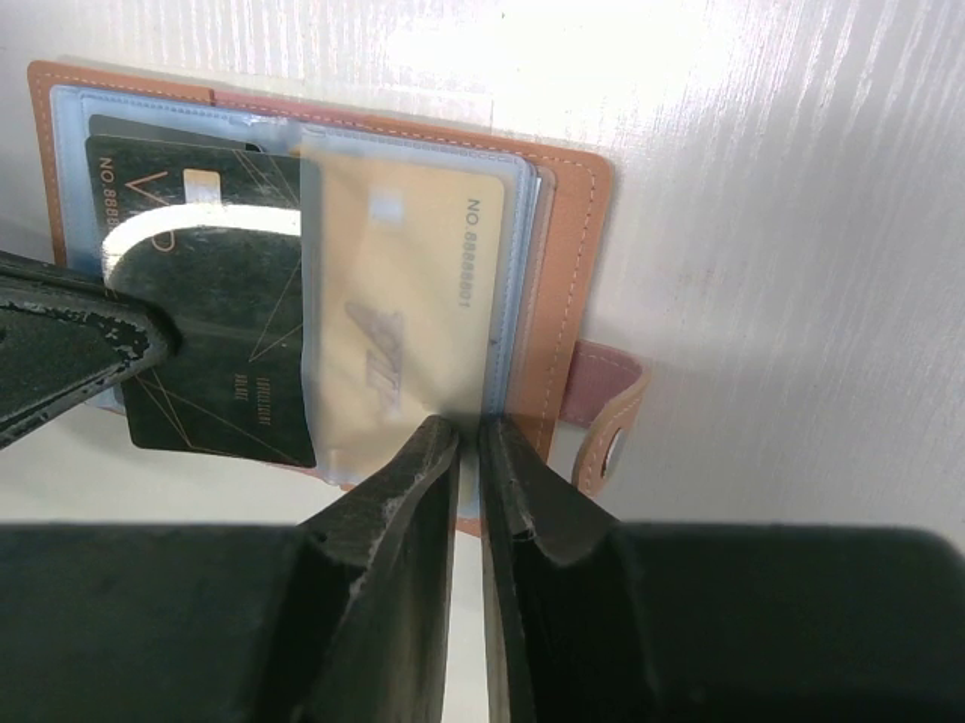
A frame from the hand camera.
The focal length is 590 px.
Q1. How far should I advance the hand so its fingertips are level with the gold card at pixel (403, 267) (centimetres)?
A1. 2.2 centimetres

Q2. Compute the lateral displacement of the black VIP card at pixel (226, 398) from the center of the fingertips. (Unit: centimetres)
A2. 6.8 centimetres to the left

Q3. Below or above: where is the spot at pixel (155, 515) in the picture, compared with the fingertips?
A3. below

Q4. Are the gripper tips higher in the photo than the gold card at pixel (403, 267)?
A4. no

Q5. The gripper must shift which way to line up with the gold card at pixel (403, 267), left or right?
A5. left

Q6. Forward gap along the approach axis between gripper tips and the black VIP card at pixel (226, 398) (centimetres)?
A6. 1.0 centimetres

